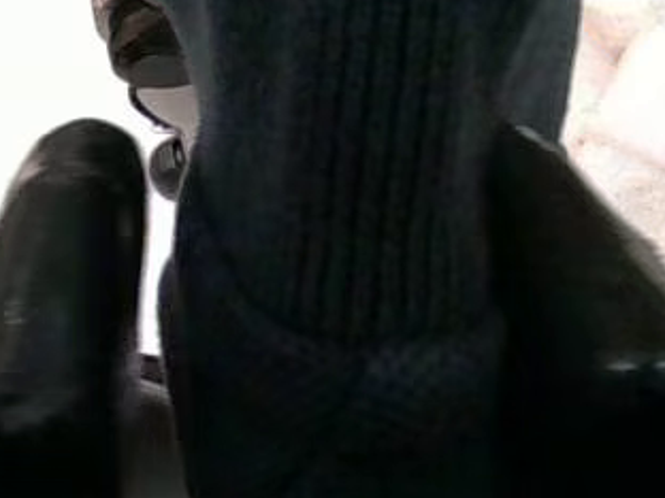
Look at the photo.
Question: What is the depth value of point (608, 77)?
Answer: 833 millimetres

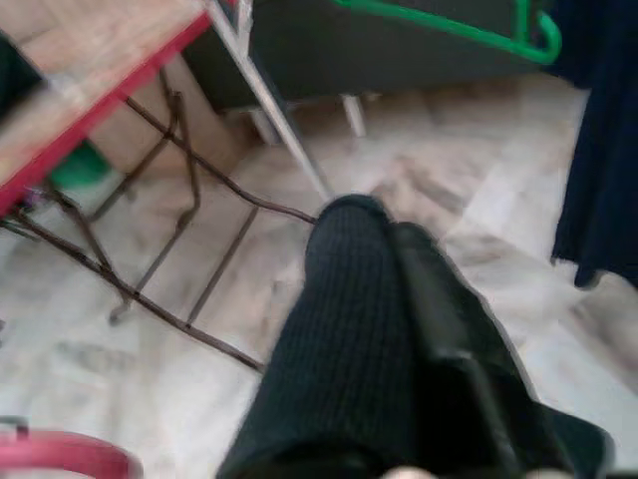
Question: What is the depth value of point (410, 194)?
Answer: 1219 millimetres

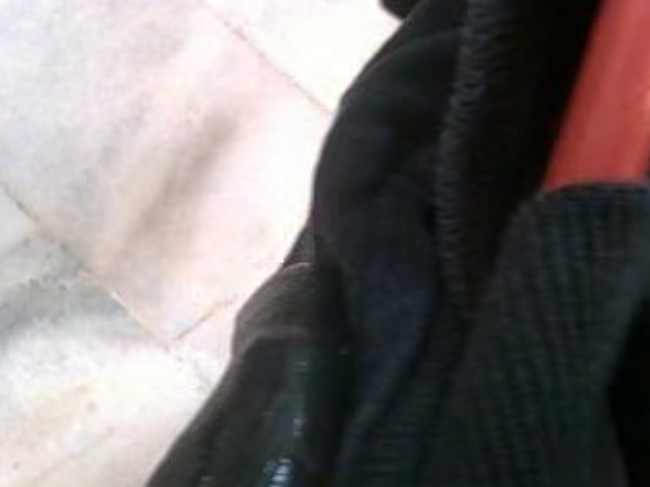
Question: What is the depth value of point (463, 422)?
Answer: 63 millimetres

